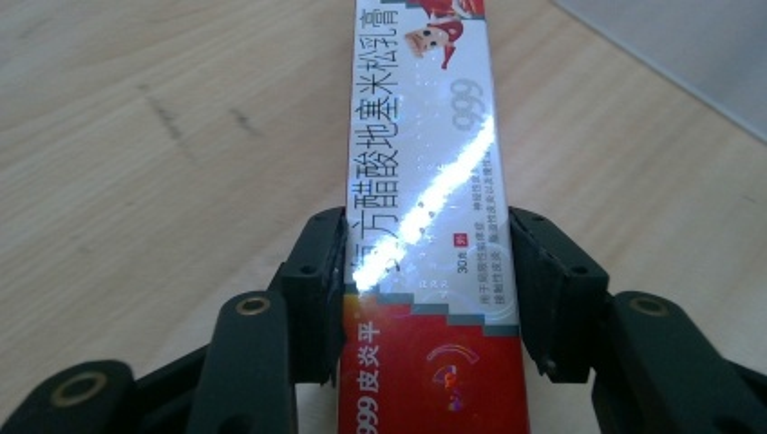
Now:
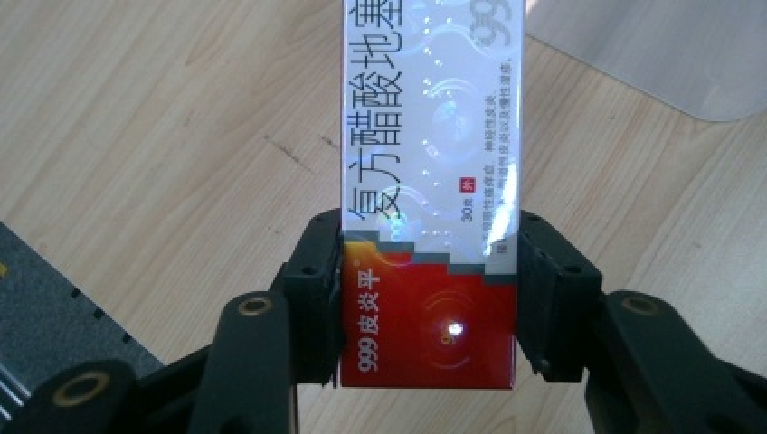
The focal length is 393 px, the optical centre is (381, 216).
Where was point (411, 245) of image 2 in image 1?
moved
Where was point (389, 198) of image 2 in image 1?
moved
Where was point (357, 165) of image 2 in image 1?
moved
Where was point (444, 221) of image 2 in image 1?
moved
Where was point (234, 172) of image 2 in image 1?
[61, 128]
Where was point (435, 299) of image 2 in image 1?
moved
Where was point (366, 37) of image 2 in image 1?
moved
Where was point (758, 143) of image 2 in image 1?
out of view
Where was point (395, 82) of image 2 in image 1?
moved
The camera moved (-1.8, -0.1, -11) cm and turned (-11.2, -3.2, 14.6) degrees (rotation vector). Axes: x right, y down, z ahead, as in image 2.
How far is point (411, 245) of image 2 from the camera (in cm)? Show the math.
Match in image 1: it moved, so can't triangulate
Depth by eye ≈ 8.6 cm
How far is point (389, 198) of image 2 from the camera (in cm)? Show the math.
Match in image 1: it moved, so can't triangulate
Depth by eye ≈ 8.5 cm
